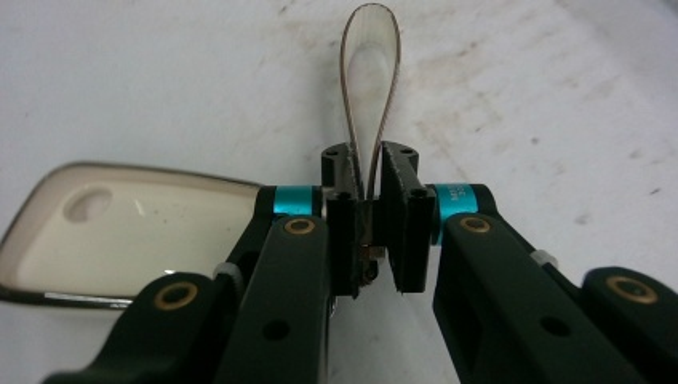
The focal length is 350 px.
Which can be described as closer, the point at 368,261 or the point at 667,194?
the point at 368,261

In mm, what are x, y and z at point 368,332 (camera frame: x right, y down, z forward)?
(8, 39, 97)

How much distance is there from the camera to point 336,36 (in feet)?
0.46

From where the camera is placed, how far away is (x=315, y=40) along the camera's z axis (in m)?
0.14

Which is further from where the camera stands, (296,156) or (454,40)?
(454,40)

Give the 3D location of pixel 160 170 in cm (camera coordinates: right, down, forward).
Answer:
(-5.7, -0.7, 11.2)

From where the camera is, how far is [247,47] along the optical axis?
0.14m

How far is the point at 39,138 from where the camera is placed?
0.374 ft

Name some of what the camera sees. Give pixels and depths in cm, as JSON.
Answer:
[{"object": "strap", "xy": [368, 72], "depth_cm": 13.4}, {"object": "case", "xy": [128, 232], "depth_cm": 10.4}]

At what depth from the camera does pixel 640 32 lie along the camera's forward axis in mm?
153

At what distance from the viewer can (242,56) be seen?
0.13m

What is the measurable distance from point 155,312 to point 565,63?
0.17 metres

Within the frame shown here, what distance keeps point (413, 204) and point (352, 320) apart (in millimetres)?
44

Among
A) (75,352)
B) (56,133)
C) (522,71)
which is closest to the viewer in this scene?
(75,352)

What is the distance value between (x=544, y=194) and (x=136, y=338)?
0.12m

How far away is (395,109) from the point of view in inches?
5.04

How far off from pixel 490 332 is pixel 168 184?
3.92 inches

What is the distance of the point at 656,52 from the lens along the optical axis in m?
0.15
